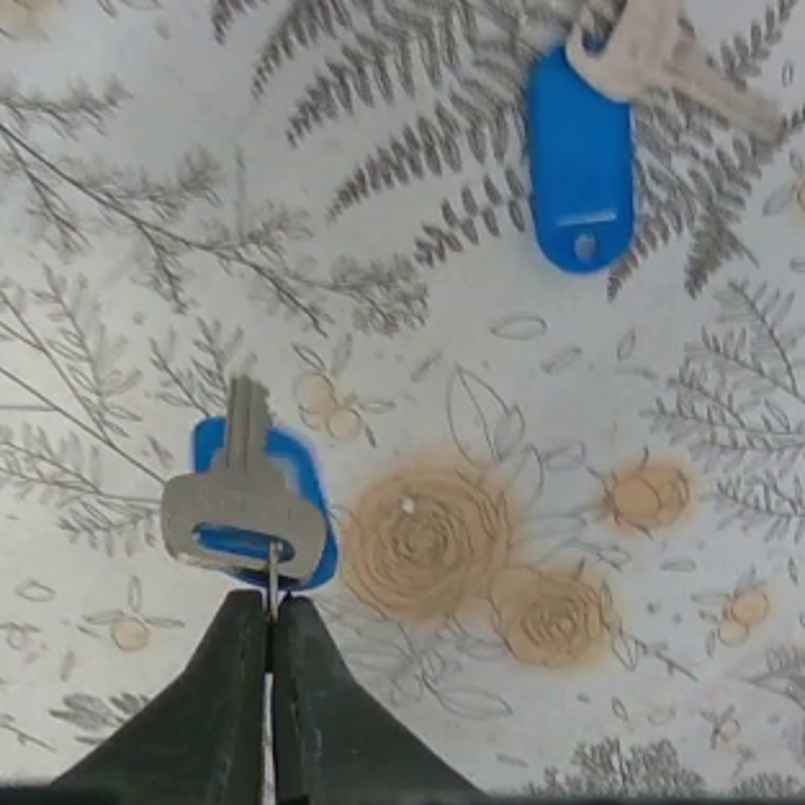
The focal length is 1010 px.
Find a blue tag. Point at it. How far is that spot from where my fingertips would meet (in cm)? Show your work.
Where the fingertips would meet: pixel (272, 616), depth ~ 14.9 cm
Blue tag: pixel (579, 129), depth ~ 21.2 cm
Forward = object depth - fingertip depth = 21.2 - 14.9 = 6.3 cm
Right of the fingertips ~ 6.5 cm
Down from the fingertips ~ -9.5 cm
Total distance = sqrt(forward**2 + right**2 + down**2) = sqrt(6.3**2 + 6.5**2 + (-9.5)**2) = 13.1 cm
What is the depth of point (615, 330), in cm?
23.3
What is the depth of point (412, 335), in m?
0.23
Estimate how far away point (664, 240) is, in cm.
22.6
